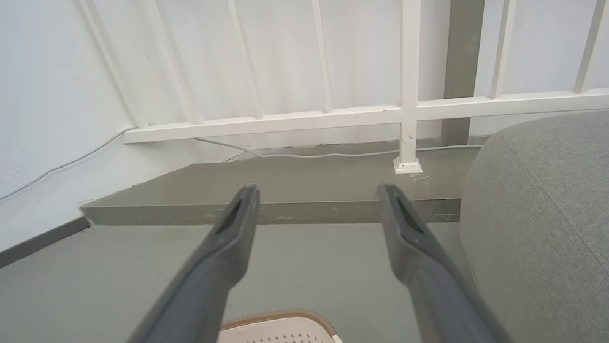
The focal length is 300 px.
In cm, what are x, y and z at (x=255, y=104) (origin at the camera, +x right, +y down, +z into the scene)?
(-13.2, -18.1, 81.6)

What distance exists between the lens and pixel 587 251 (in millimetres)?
256

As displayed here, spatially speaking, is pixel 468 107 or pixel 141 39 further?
pixel 141 39

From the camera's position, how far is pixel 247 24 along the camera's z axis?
943 millimetres

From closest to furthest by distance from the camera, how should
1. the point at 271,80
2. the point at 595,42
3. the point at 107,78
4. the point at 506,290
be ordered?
1. the point at 506,290
2. the point at 595,42
3. the point at 107,78
4. the point at 271,80

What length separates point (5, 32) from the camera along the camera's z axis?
70.9cm

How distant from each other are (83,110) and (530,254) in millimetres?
1070

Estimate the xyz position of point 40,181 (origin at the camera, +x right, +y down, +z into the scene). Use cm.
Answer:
(-77.5, 2.9, 86.7)

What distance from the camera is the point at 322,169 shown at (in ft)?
3.020

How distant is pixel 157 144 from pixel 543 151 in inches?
40.24

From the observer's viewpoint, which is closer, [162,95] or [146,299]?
[146,299]

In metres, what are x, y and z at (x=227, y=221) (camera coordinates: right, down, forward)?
(-0.024, 0.015, 0.092)

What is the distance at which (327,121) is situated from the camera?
79.4 cm

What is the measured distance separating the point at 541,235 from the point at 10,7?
3.742 ft

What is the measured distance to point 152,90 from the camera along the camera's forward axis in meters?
0.933

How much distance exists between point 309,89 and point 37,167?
2.791 feet

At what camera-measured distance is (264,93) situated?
105.3 centimetres

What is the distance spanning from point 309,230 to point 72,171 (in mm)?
742

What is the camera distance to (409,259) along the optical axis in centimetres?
8.1

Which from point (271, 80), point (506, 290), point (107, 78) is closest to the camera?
point (506, 290)

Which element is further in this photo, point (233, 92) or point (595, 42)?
point (233, 92)

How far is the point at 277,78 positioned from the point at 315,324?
80.5 cm

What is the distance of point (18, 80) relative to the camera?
75.8cm
